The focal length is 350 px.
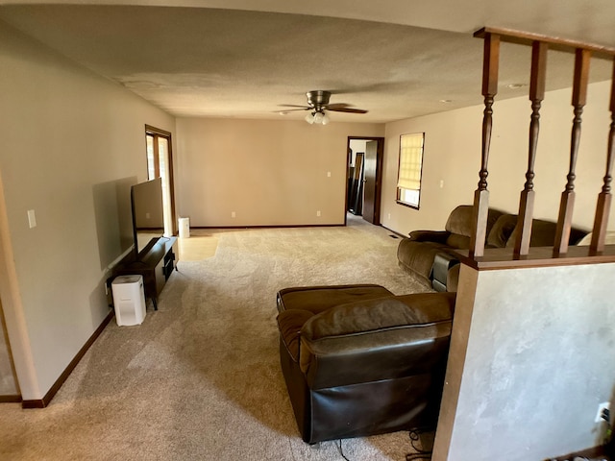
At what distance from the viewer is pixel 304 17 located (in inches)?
73.1

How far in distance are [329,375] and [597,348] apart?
134 centimetres

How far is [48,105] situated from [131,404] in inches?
81.6

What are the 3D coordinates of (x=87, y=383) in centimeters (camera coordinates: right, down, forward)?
(-152, 106, 240)

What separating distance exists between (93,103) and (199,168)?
411 cm

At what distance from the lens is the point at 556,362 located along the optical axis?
168 centimetres

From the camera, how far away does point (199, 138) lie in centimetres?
708

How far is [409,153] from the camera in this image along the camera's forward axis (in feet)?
22.1

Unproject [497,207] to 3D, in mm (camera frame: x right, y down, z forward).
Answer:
(2437, -290, 4457)

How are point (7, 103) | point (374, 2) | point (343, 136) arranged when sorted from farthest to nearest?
point (343, 136), point (7, 103), point (374, 2)

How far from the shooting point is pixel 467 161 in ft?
16.4

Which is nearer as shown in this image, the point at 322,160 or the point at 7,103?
the point at 7,103

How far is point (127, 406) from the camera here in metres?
2.18

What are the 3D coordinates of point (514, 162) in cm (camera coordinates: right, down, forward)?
(247, -81, 414)

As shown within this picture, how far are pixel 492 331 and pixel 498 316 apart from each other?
0.25 ft

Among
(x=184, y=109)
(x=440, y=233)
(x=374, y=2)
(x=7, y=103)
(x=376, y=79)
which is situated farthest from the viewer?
(x=184, y=109)

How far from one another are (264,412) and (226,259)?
3323 mm

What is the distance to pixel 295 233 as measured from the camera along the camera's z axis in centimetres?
710

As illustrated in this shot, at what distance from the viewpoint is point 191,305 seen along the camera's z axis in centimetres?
365

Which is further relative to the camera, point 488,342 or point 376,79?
point 376,79

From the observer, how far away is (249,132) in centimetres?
722

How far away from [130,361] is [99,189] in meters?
1.55

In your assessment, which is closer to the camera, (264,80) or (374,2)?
(374,2)
